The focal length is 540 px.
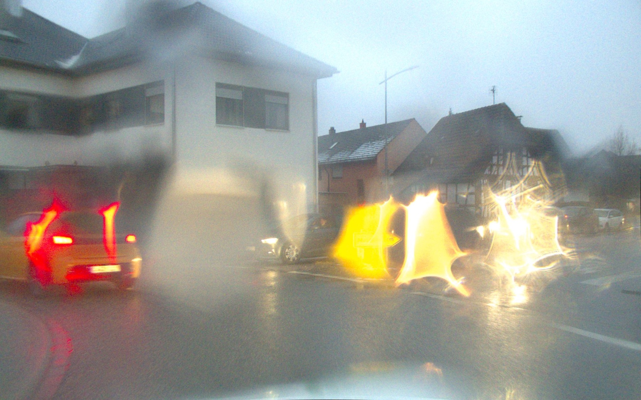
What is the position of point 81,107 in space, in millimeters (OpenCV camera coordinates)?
(-11896, -4145, 26213)

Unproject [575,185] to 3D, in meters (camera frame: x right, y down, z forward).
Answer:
(23.28, -0.97, 50.21)

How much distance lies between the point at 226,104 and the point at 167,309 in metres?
16.0

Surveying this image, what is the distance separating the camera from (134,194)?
20.5 m

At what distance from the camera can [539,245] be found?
62.6 feet

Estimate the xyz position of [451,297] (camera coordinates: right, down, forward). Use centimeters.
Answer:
(217, 167, 933)

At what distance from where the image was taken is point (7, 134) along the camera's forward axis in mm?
23860

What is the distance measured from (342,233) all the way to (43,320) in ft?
23.6

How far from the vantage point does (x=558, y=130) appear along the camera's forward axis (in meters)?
55.5

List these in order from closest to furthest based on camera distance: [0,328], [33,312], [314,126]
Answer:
[0,328] < [33,312] < [314,126]

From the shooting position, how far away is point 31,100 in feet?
81.1

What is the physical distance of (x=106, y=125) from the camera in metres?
24.9

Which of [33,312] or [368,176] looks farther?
[368,176]

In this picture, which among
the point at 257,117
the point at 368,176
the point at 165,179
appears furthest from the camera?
the point at 368,176

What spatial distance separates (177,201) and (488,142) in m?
15.6

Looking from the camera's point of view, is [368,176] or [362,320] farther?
[368,176]

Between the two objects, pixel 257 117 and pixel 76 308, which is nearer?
pixel 76 308

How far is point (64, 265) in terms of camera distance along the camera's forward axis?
28.6 feet

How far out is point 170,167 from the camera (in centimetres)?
2170

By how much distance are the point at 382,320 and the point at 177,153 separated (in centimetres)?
1593

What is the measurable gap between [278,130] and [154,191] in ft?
21.0

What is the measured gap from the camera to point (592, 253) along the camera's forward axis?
19213mm

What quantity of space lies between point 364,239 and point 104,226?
241 inches
